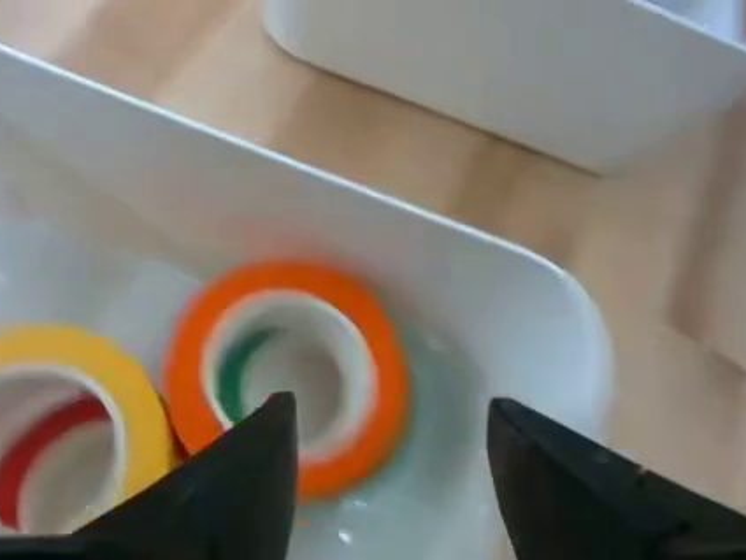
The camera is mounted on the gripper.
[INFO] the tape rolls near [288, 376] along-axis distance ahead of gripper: 3 in
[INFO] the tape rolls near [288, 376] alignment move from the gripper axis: left by 1 in, down by 1 in
